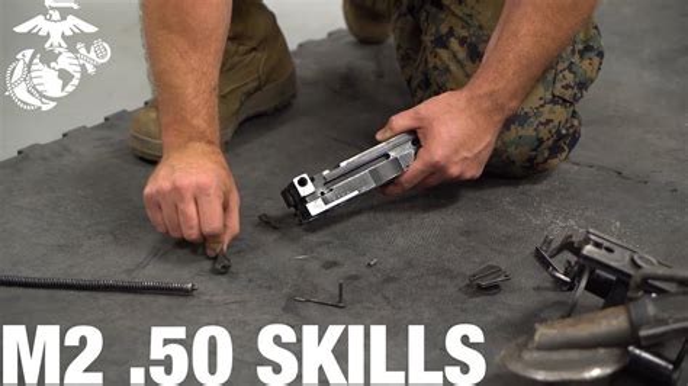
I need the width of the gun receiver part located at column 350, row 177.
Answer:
0.04 m
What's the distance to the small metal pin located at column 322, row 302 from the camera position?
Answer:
1.24 m
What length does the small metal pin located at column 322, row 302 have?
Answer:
0.05 m
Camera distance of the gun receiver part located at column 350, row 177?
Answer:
1.32 m
